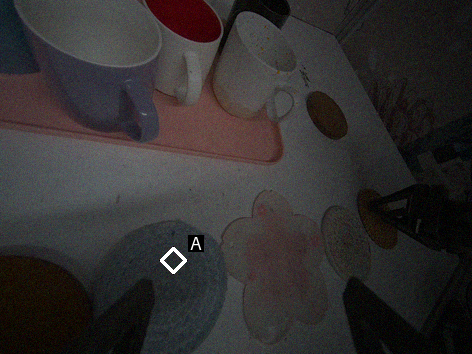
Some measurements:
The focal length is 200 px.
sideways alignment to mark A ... Left: 6.6cm.
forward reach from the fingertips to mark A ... 6.9cm.
